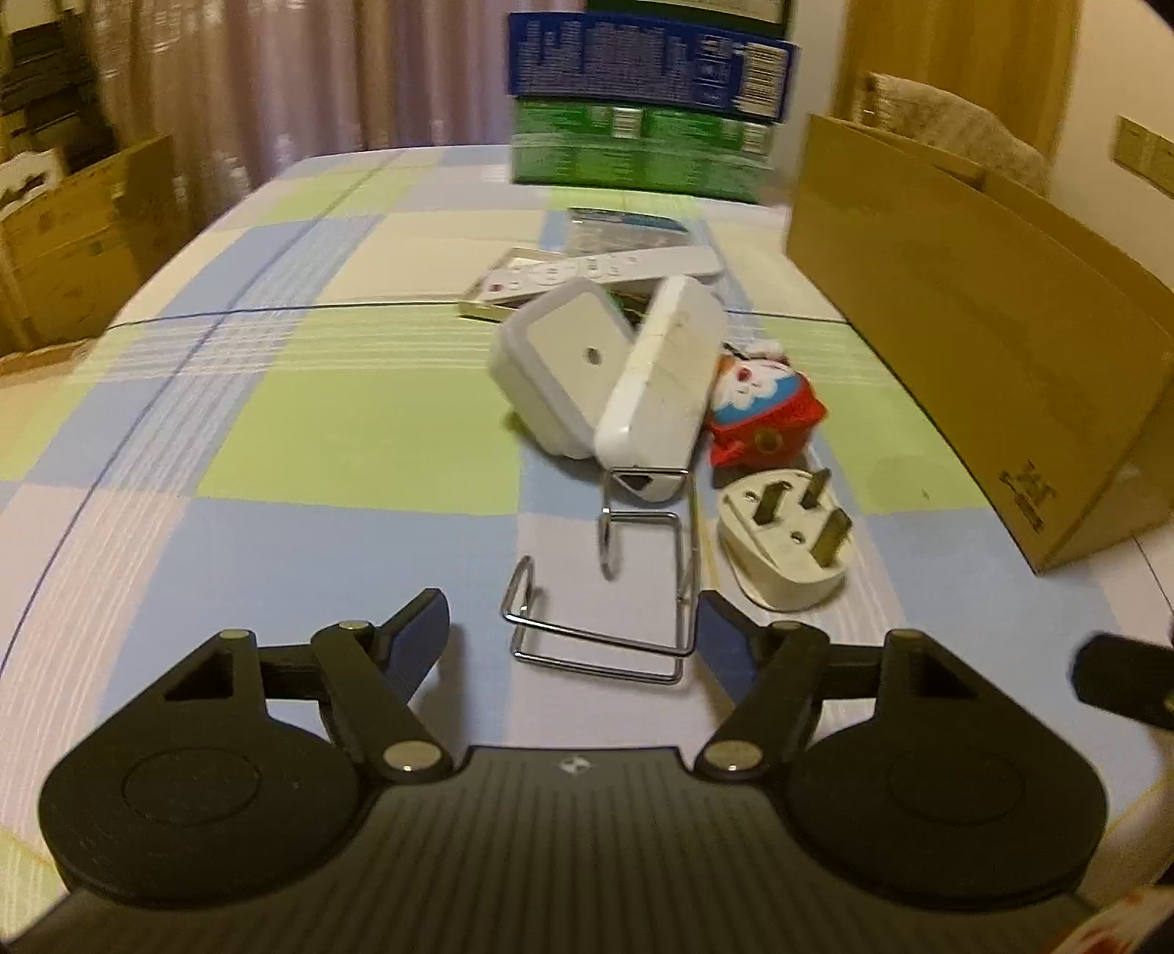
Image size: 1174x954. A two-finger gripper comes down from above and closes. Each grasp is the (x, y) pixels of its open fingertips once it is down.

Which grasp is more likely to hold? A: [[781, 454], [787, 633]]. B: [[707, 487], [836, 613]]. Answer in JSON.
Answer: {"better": "B", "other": "blocked"}

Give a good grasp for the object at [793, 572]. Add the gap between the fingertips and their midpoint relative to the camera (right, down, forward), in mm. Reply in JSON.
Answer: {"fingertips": [[696, 484], [869, 580]], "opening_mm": 75, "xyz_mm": [76, 24, 189]}

